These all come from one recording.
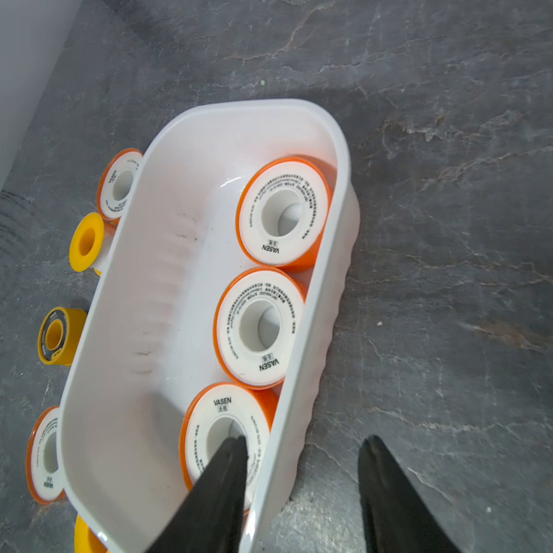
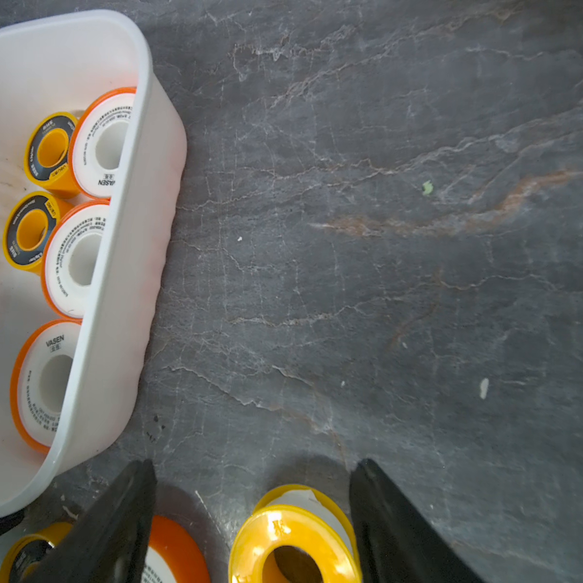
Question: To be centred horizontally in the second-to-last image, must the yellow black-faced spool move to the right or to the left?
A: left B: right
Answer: B

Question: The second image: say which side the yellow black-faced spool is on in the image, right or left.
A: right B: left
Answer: B

